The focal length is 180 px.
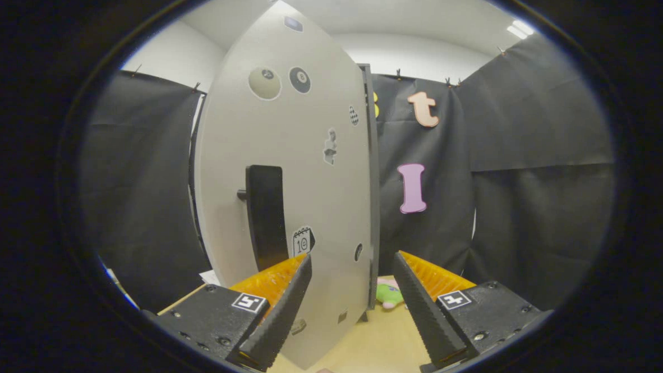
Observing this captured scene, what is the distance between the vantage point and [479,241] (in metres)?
0.73

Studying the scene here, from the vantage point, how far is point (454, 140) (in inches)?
33.22

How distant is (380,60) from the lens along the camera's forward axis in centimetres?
97.0

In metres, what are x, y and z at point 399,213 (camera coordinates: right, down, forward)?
(0.360, 0.169, 0.904)

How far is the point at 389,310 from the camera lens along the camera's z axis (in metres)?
0.50

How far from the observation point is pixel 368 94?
405 millimetres

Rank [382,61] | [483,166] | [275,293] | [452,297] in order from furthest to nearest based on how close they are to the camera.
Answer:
[382,61] > [483,166] > [275,293] > [452,297]

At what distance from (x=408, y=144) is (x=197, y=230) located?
1.47 m

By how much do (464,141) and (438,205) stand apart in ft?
1.57

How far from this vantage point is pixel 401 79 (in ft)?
2.95

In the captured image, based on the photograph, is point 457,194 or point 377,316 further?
point 457,194

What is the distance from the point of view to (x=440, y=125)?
0.85m

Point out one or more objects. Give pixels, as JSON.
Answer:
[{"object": "wooden tabletop", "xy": [373, 345]}, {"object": "shoe cabinet door", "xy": [286, 165]}, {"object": "dark handle", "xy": [266, 216]}]

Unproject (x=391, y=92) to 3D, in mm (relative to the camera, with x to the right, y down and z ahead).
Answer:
(355, -655, 913)

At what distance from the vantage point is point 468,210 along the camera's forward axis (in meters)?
0.82

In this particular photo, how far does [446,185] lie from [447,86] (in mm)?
785

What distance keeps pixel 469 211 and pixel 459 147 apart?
1.427 feet

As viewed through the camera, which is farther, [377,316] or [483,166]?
[483,166]
